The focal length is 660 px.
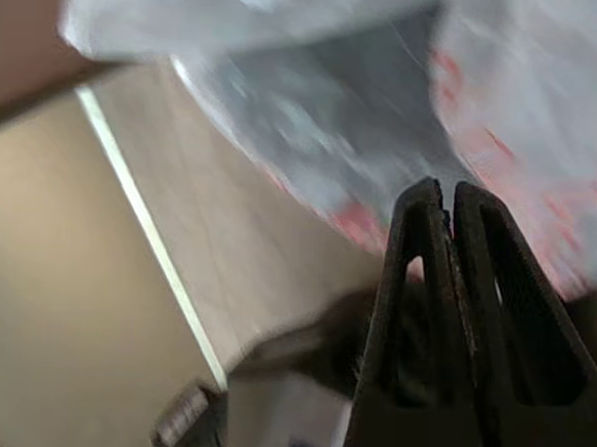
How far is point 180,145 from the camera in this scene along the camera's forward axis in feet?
2.883

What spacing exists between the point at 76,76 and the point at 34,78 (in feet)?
0.143

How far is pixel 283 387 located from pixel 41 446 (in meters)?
0.845

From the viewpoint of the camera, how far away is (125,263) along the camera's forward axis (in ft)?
3.734

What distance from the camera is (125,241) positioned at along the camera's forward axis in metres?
1.125

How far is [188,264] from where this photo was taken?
1048mm

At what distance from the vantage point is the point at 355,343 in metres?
0.501

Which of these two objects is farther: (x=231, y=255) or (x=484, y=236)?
(x=231, y=255)

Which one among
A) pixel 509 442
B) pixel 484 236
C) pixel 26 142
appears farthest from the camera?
pixel 26 142

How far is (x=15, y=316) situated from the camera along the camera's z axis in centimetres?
110.9

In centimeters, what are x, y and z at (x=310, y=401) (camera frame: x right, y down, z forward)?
(1.1, 13.4, 50.2)

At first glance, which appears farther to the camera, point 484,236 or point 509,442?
point 484,236

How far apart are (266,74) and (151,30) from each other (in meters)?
0.058

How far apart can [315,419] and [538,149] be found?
0.359m

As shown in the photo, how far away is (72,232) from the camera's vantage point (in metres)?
1.091

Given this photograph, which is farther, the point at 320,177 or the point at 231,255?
the point at 231,255

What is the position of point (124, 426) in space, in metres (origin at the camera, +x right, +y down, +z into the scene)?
(-0.308, 0.367, 1.249)

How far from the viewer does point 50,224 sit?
107.6 cm

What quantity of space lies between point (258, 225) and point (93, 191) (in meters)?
0.340

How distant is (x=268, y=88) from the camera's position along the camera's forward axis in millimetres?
317

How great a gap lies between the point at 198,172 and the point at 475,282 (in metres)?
0.808

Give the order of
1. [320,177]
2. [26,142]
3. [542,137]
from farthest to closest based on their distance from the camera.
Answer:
[26,142], [320,177], [542,137]

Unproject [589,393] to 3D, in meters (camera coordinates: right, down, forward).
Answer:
(0.037, 0.022, 0.080)
